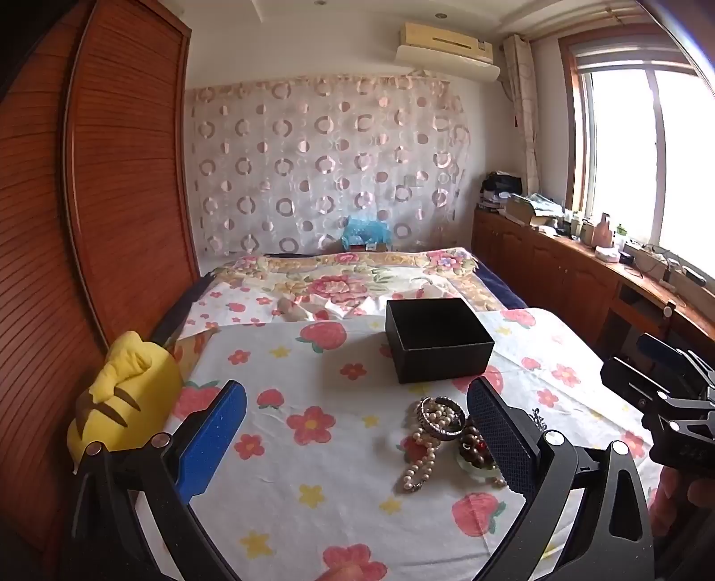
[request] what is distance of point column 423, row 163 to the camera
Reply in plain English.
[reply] Point column 423, row 163 has a depth from the camera of 1.95m.
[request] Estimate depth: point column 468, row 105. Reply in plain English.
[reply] Looking through the camera, point column 468, row 105 is about 1.73m away.
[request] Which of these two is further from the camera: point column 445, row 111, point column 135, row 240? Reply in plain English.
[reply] Comparing point column 445, row 111 with point column 135, row 240, the object at greater depth is point column 445, row 111.
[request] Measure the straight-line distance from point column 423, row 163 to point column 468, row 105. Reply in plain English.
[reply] The distance from point column 423, row 163 to point column 468, row 105 is 0.73m.
